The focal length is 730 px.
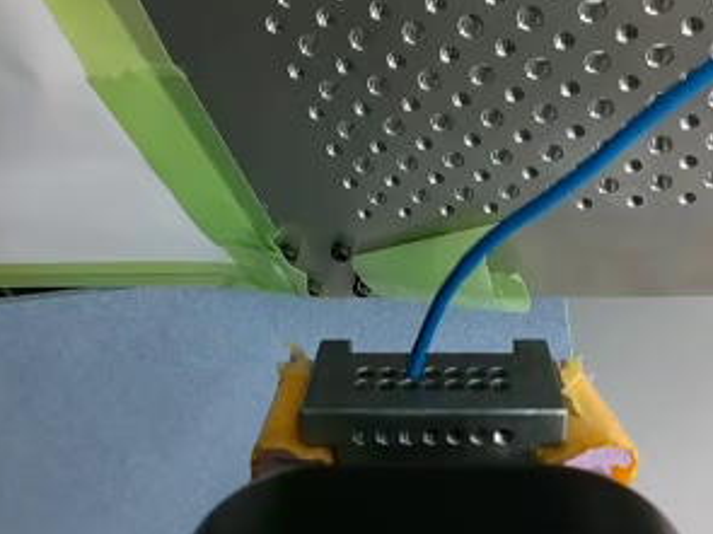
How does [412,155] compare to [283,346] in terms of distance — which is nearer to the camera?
[412,155]

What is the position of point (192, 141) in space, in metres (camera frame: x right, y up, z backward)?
(-0.073, 0.056, -0.334)

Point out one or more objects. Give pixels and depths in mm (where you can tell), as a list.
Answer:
- blue cable (578, 177)
- blue-grey panel (85, 375): 527 mm

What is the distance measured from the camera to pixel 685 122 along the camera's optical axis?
0.858 feet

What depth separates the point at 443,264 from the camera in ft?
1.14

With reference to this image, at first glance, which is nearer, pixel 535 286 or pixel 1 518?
pixel 535 286

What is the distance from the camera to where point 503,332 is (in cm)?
40.6

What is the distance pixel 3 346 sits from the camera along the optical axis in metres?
0.52

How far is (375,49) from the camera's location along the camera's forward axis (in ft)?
0.88

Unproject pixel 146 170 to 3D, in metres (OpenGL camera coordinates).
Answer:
(-0.100, 0.046, -0.360)

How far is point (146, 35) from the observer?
0.950 feet

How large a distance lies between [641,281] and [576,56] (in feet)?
0.44

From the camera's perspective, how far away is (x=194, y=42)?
0.940ft

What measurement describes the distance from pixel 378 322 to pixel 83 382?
23.0 cm

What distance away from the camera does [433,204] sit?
1.076 ft

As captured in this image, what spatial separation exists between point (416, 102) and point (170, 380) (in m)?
0.31

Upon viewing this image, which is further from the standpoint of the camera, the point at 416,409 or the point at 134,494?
the point at 134,494

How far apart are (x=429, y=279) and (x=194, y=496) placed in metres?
0.34
